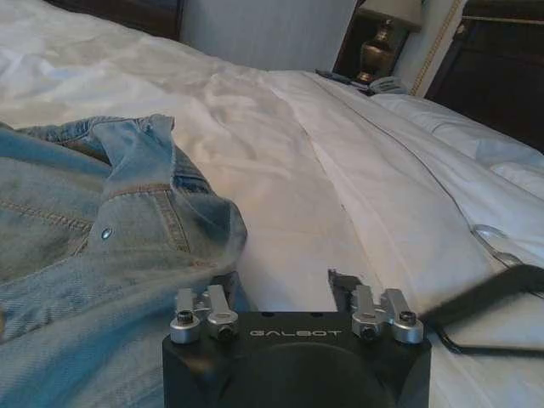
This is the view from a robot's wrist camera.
(1) Which is farther from the spot the photo was taken from, point 149,53 or point 270,212?
Solution: Point 149,53
(2) what is the distance from camera to point 374,47 minus the distance to point 471,187
Use cm. A rough figure will do.
Solution: Around 159 centimeters
(3) Is point 343,88 nearer the camera than point 117,140 is? Answer yes or no.
Solution: No
(4) How far does point 195,225 lie from the point of view of this shot, in cm? A rough figure will do.
Solution: Around 28 centimeters
(5) how far away is point 149,53 from point 471,187
Use cm. A rough figure will do.
Solution: Around 103 centimeters
